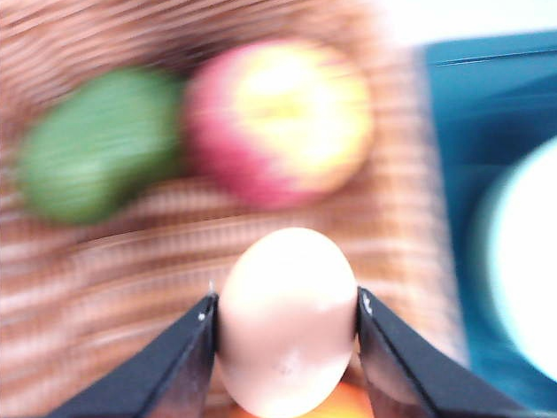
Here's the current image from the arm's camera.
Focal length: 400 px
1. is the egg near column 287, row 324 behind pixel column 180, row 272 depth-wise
No.
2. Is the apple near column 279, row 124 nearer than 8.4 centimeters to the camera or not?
No.
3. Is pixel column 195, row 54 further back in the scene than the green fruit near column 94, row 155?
Yes.
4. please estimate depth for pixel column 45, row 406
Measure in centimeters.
18.2 centimeters.
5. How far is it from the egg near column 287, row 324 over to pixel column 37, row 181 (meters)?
0.119 meters.
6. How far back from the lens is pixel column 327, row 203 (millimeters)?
210 millimeters.
